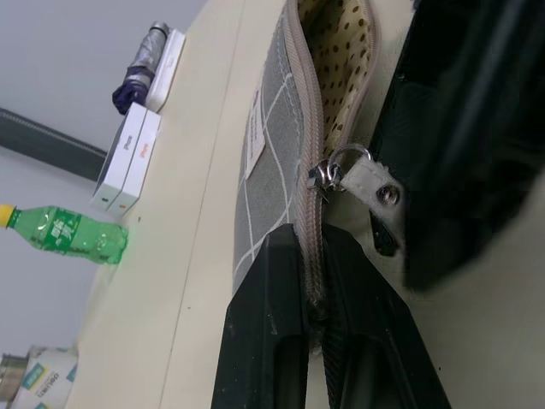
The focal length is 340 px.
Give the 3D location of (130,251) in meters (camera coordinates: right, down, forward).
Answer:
(-0.186, 0.062, 0.440)

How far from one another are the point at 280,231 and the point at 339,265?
0.73 inches

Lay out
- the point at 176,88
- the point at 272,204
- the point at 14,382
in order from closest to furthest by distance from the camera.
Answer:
the point at 272,204, the point at 14,382, the point at 176,88

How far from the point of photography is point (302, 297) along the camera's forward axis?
66 millimetres

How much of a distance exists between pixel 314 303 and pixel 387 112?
0.170 ft

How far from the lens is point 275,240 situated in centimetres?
7.9

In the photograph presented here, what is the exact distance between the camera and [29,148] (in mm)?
777

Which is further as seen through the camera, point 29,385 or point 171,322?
point 29,385

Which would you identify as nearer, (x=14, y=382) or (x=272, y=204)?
(x=272, y=204)

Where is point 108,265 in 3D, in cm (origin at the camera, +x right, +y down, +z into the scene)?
(-24.9, 9.3, 51.0)

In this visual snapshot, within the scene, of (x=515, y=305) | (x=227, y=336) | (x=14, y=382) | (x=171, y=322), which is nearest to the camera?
(x=227, y=336)

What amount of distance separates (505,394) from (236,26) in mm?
439

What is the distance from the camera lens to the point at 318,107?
9.7 cm

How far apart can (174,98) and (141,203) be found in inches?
7.42

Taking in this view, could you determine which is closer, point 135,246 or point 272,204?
point 272,204

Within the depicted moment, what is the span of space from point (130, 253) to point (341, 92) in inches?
15.31

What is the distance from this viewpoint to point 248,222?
148 millimetres

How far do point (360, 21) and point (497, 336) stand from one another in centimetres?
11.7

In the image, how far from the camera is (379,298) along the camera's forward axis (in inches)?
2.60

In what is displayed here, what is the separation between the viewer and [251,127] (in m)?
0.155

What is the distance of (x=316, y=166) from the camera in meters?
0.085

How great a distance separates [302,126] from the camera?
3.81 inches

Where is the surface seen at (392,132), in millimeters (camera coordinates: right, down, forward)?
(30, -18, 84)
